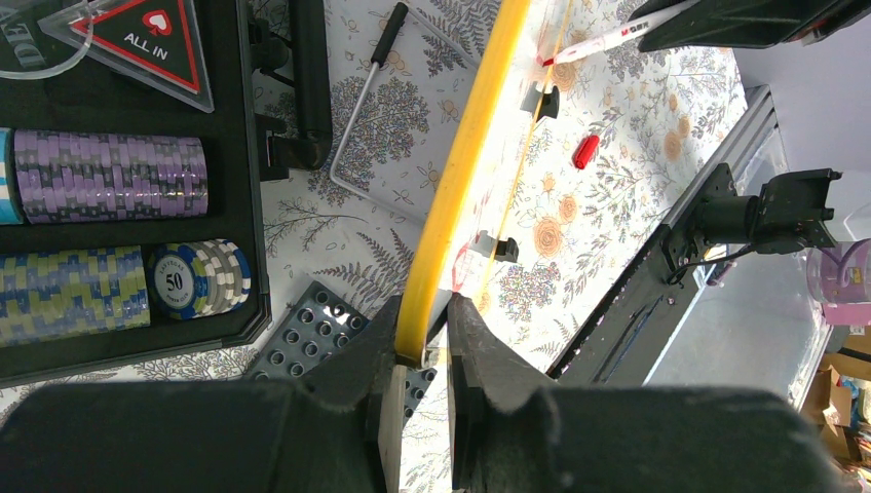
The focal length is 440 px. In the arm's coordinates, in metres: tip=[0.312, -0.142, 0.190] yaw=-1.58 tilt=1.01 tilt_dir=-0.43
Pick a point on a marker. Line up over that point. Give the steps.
Marker: at (633, 30)
Where the gripper would land: (289, 280)
Offset right in the picture ≈ 0.144 m
Offset up in the picture ≈ 0.143 m
Picture right, in the arm's axes = (cos(yaw), sin(yaw)) = (cos(-1.58), sin(-1.58)) = (-0.009, -1.000)
Picture up, in the arm's axes = (-sin(yaw), cos(yaw)) = (1.000, -0.009)
Move = offset right × picture right + offset up × picture up = 0.144 × (-0.009, -1.000) + 0.143 × (1.000, -0.009) = (0.142, -0.145) m
New position = tip + move = (0.312, -0.142) + (0.142, -0.145) = (0.454, -0.287) m
Length of the move = √(0.142² + (-0.145)²) = 0.203 m
Lined up already (within 0.02 m)? 0.203 ≥ 0.02, so no
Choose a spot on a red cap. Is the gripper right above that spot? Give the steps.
Red cap: at (588, 146)
Where the gripper would land: (289, 280)
Offset right in the picture ≈ 0.305 m
Offset up in the picture ≈ 0.133 m
Picture right, in the arm's axes = (cos(yaw), sin(yaw)) = (cos(-1.58), sin(-1.58)) = (-0.009, -1.000)
Picture up, in the arm's axes = (-sin(yaw), cos(yaw)) = (1.000, -0.009)
Move = offset right × picture right + offset up × picture up = 0.305 × (-0.009, -1.000) + 0.133 × (1.000, -0.009) = (0.130, -0.306) m
New position = tip + move = (0.312, -0.142) + (0.130, -0.306) = (0.442, -0.448) m
Length of the move = √(0.130² + (-0.306)²) = 0.332 m
Lined up (within 0.02 m)? 0.332 ≥ 0.02, so no
